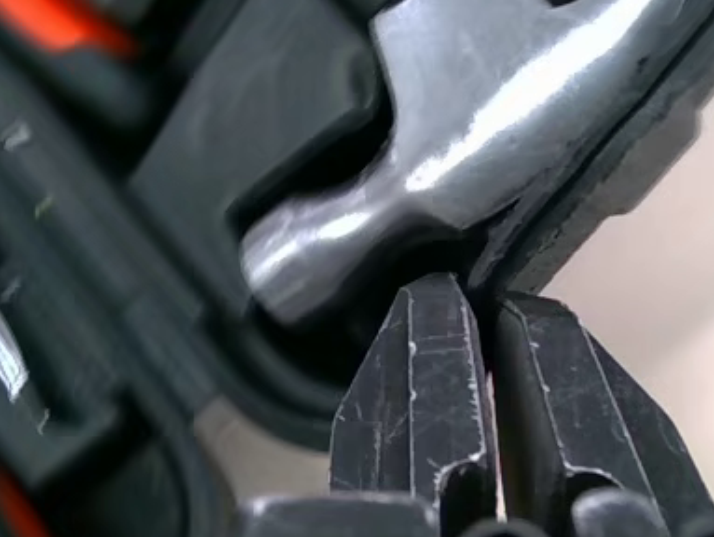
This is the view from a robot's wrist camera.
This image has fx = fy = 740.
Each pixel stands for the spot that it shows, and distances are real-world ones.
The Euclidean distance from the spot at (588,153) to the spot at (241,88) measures 2.1 inches.
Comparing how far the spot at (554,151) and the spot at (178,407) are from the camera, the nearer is the spot at (554,151).
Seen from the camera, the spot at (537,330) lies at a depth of 3.3 inches.
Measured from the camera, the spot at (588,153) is 3.8 inches away.
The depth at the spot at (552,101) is 3.7 inches.
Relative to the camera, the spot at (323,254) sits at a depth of 4.3 inches.
